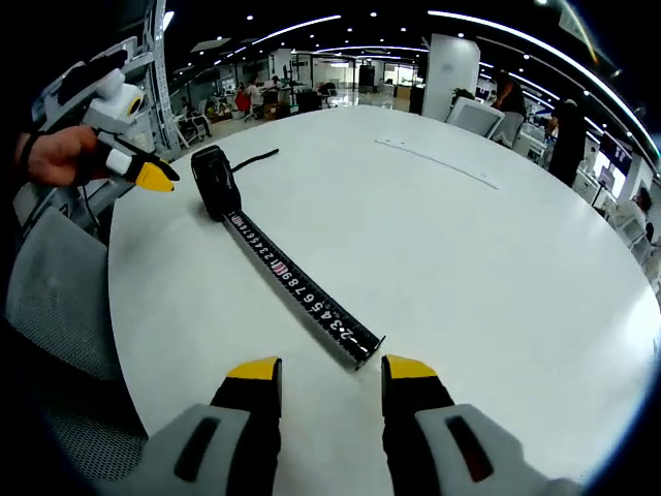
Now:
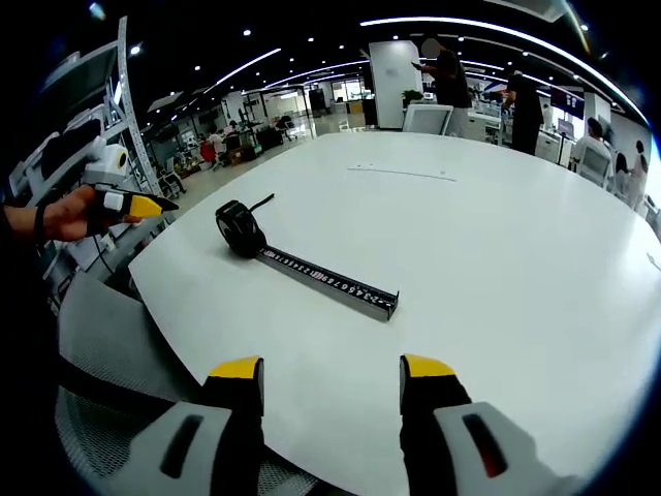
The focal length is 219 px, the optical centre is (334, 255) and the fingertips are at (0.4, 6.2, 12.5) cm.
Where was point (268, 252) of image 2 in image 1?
[236, 218]
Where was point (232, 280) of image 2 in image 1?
[190, 244]
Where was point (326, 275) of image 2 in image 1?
[291, 272]
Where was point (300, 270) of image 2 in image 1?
[261, 253]
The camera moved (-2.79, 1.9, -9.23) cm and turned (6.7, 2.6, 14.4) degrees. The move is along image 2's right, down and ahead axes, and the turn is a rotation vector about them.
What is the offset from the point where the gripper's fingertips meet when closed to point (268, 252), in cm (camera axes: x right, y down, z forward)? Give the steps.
In image 1: (236, 218)
Lens distortion: too large to triangulate
Depth by eye ≈ 32.6 cm
Right of the camera ≈ -10.2 cm
Down from the camera ≈ -0.4 cm
From the fingertips = (right, down, depth) - fingertips = (-10.2, -0.4, 32.6) - (0.4, 6.2, 12.5) = (-10.6, -6.6, 20.1) cm
Between the fingers? no
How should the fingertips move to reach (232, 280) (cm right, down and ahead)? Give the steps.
In image 1: (190, 244)
Lens distortion: too large to triangulate
Depth by eye ≈ 30.5 cm
Right of the camera ≈ -15.4 cm
Down from the camera ≈ 3.8 cm
From the fingertips = (right, down, depth) - fingertips = (-15.4, 3.8, 30.5) - (0.4, 6.2, 12.5) = (-15.8, -2.4, 18.0) cm
Between the fingers? no
